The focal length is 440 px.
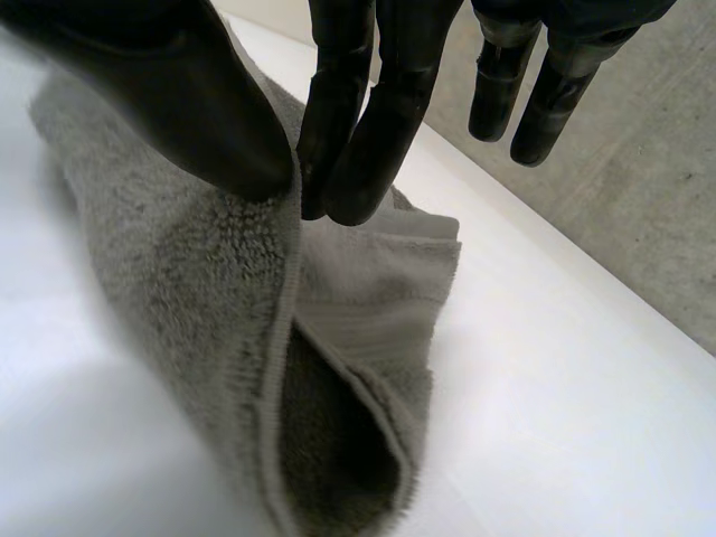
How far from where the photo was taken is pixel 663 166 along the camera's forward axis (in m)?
0.568

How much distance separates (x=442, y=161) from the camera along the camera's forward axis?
2.072ft

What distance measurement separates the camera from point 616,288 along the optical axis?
562mm

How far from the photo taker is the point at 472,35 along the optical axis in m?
0.739

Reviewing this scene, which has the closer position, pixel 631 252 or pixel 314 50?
pixel 631 252

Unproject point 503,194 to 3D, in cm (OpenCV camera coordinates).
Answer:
(22.6, -10.7, 66.6)

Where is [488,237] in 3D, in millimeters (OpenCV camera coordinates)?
(138, -28, 453)

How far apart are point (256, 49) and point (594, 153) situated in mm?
506

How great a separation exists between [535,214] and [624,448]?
44.4 centimetres

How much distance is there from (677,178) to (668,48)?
166 millimetres

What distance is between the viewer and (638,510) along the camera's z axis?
0.242 metres

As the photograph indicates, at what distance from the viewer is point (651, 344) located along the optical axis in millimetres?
454

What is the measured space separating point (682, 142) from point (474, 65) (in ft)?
1.102

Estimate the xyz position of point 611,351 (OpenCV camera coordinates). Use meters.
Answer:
(0.223, 0.075, 0.379)

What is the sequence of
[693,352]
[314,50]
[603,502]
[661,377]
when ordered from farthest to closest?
[314,50] > [693,352] > [661,377] > [603,502]

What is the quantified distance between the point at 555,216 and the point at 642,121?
165 mm

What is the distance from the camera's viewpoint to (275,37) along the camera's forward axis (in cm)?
76.4

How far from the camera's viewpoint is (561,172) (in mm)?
655

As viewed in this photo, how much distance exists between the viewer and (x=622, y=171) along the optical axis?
60.0 cm

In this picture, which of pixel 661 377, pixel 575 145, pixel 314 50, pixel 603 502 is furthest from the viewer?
pixel 314 50

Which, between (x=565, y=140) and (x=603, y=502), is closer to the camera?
(x=603, y=502)

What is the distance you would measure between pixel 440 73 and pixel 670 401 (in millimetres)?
628

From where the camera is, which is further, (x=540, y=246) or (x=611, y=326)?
(x=540, y=246)
